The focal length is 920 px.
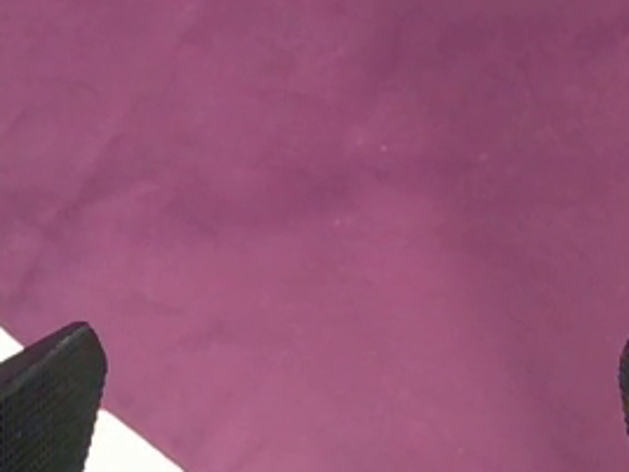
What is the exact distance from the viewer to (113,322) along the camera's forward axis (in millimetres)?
360

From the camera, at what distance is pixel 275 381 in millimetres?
356

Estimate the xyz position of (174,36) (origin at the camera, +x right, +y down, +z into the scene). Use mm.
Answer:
(-49, -71, 327)

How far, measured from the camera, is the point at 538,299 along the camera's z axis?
0.331m

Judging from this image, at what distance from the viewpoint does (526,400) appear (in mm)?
342

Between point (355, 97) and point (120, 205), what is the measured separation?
0.319ft

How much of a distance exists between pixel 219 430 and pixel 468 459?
0.321ft

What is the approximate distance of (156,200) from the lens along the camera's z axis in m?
0.344

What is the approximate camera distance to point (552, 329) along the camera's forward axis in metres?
0.333

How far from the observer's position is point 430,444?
353 millimetres

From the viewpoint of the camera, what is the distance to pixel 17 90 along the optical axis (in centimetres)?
34.1

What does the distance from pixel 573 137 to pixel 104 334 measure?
7.58 inches

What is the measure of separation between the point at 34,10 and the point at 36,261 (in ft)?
0.309

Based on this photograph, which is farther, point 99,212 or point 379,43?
point 99,212

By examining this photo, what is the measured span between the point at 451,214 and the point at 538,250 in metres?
0.034

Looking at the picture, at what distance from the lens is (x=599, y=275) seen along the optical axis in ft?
1.065

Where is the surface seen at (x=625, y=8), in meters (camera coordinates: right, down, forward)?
(0.104, -0.076, 0.299)

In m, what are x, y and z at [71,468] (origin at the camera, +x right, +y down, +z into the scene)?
(-0.036, 0.034, 0.138)

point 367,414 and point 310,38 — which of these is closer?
point 310,38

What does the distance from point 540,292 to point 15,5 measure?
0.216m

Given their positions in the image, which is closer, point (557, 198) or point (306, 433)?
point (557, 198)
